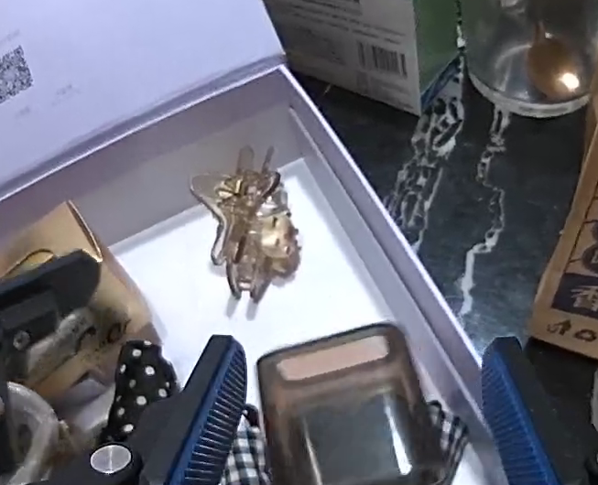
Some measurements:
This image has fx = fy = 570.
Taking pixel (375,463) as the closer one, how much farther is pixel (278,291)?
[A] 14.4 inches
[B] 3.8 inches
[C] 7.3 inches
[D] 28.1 inches

B

Does pixel (530,62) lie farther from the camera than pixel (27,322)?
[A] Yes
[B] No

A

Pixel (415,76) — depth?
[A] 6.1 inches
[B] 15.5 inches
[C] 9.7 inches
[D] 3.8 inches

C

Give me the depth of pixel (168,284).
[A] 9.4 inches
[B] 5.7 inches

A

Give me the depth of pixel (220,365).
[A] 4.2 inches
[B] 9.0 inches

A

